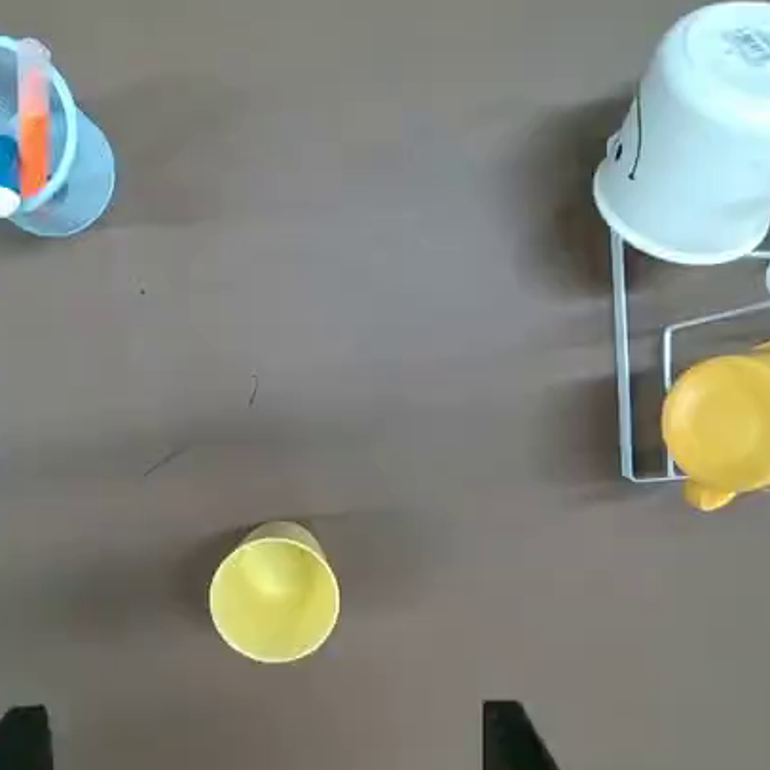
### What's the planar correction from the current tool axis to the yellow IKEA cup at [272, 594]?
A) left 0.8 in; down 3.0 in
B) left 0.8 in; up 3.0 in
A)

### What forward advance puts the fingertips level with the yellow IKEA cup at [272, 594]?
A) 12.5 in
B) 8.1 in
A)

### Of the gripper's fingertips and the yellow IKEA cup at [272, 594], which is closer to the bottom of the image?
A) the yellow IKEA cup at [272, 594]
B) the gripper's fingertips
B)

